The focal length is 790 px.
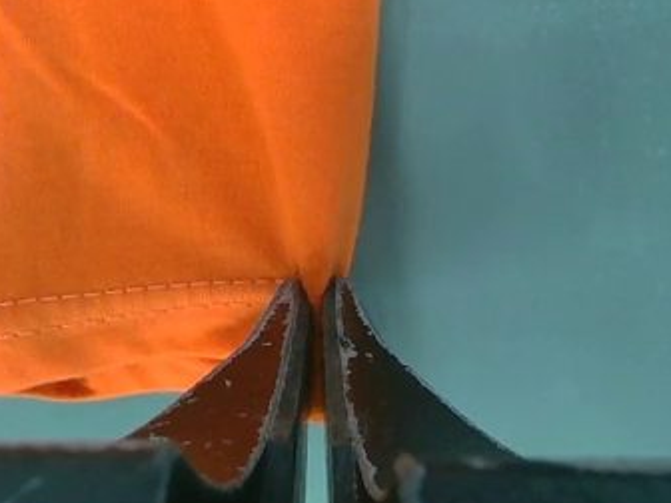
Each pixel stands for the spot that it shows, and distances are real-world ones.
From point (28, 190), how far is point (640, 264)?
0.109 m

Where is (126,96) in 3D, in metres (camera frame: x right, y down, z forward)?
(-0.035, -0.026, 0.130)

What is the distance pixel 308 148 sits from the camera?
13.0 centimetres

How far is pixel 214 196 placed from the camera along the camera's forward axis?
134 millimetres

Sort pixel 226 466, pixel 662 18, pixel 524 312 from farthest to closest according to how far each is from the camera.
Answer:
pixel 524 312
pixel 662 18
pixel 226 466

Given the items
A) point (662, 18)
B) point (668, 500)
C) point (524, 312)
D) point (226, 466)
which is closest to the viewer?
point (668, 500)

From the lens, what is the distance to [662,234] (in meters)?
0.140

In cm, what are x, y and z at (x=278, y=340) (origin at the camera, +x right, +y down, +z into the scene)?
(-0.8, 1.2, 11.2)

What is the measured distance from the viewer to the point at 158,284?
139mm

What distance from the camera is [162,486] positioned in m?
0.034

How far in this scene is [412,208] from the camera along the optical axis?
144 millimetres

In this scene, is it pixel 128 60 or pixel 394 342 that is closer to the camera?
pixel 128 60

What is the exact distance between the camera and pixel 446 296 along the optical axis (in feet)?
0.490

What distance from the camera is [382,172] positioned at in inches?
5.59

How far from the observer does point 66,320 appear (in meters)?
0.139

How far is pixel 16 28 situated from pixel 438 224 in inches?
3.16

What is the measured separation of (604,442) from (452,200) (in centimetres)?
5.9

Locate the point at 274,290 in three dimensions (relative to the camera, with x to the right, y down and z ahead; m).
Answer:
(-0.011, 0.007, 0.141)

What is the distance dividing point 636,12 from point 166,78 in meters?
0.079

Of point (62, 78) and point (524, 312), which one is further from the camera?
point (524, 312)

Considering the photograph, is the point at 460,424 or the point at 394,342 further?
the point at 394,342

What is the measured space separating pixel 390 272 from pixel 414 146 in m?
0.025

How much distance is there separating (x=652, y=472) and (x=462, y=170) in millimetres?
108
